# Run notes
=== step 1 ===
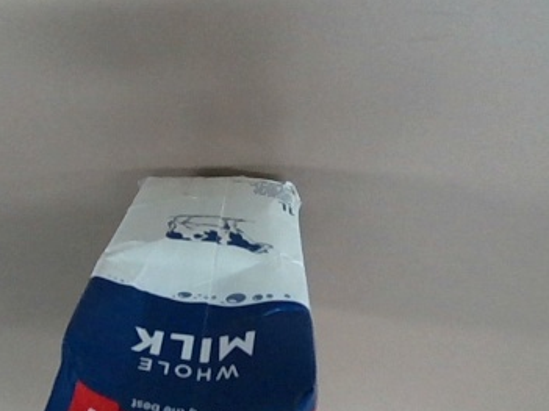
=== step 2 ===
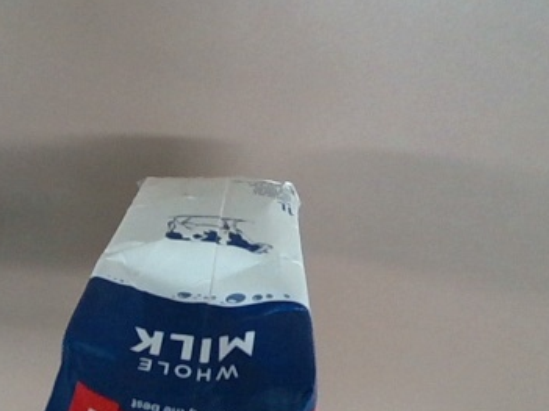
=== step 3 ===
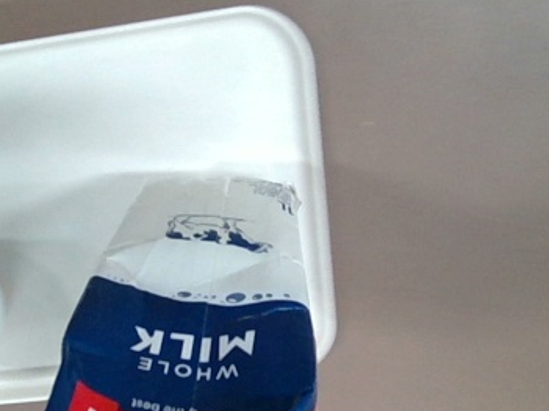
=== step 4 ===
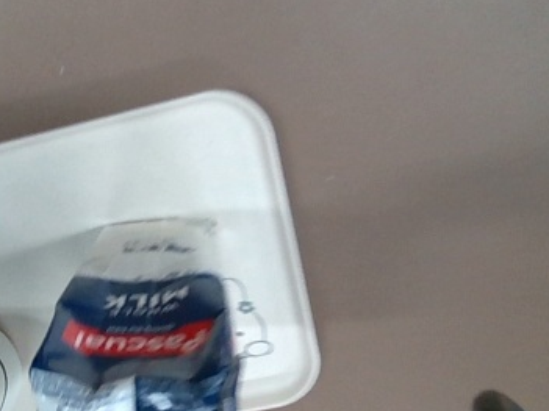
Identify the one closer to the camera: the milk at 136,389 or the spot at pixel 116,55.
the milk at 136,389
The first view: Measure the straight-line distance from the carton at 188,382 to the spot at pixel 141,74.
182 mm
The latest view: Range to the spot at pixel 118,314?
255 mm
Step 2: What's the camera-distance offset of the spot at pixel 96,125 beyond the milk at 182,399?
262 mm
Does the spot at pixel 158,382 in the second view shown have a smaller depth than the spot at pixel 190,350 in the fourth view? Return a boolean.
true
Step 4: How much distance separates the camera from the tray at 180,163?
364 mm
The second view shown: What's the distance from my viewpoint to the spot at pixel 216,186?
272 mm
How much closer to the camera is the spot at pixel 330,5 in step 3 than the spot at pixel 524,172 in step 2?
96 mm
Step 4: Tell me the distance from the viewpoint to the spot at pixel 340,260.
398 mm
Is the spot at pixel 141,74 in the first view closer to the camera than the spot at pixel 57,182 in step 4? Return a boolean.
true
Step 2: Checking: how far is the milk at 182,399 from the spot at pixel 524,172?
348 mm
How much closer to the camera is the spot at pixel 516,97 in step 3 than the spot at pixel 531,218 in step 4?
53 mm
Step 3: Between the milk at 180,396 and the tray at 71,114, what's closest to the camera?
the milk
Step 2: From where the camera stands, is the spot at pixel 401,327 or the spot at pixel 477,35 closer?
the spot at pixel 477,35
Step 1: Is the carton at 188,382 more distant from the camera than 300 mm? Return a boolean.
false
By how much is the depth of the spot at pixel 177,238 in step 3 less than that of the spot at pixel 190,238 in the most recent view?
154 mm
